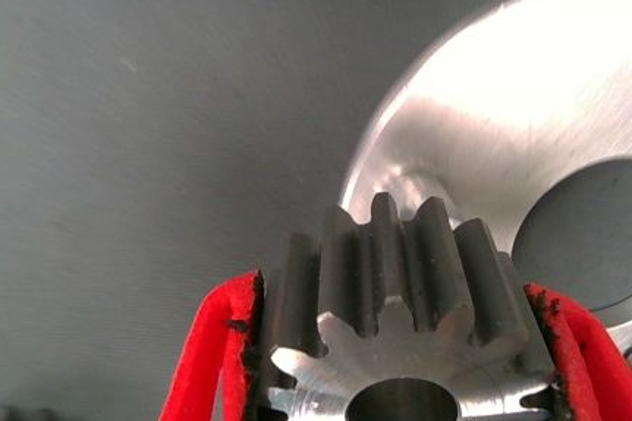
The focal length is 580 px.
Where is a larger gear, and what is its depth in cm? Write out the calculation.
Location: (408, 371)
Opposite edges: (263, 350), (546, 350)
Size in the image = 546 - 263 = 283 px
Physical size: about 3.8 cm
Distance = focal length * physical size / size in the image = 580 * 3.8 / 283 = 7.8 cm
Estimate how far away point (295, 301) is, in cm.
7.9
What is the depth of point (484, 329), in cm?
7.5
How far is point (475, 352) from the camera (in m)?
0.07
